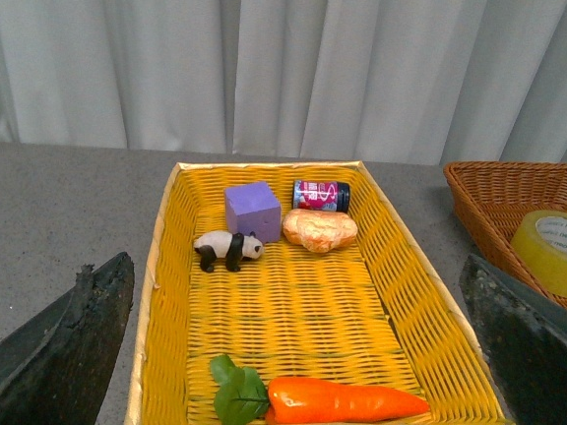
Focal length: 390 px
Q1. Is the yellow basket at <164, 277> left or right of the robot hand?
(A) right
(B) left
A1. (B)

Q2. How far back from the lens is the yellow basket at <164, 277>?
(A) 15.6 centimeters
(B) 9.9 centimeters
(C) 24.8 centimeters
(D) 39.2 centimeters
A2. (D)

Q3. Do the fingers need to come up or go down in the wrist cam's view to aim at the yellow basket at <164, 277>?
(A) up
(B) down
A3. (B)

